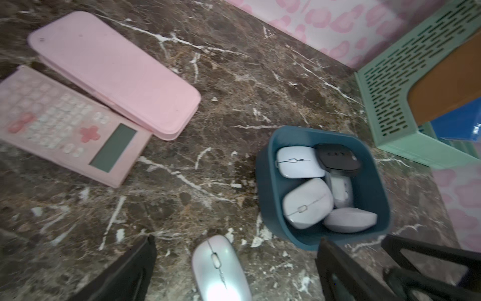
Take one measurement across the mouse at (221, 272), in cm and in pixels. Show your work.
True size ≈ 5.6 cm
Edge pixels: (196, 283), (240, 265)
Size in pixels = sqrt((240 - 196)^2 + (283 - 265)^2) = 48 px
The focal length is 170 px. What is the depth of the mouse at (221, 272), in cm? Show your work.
Depth = focal length * true size / size in pixels = 170 * 5.6 / 48 = 19.8 cm
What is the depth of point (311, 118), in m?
0.400
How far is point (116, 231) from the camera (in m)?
0.195
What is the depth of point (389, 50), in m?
0.484
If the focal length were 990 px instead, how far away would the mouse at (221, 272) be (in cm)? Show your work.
Depth = focal length * true size / size in pixels = 990 * 5.6 / 48 = 115.5 cm
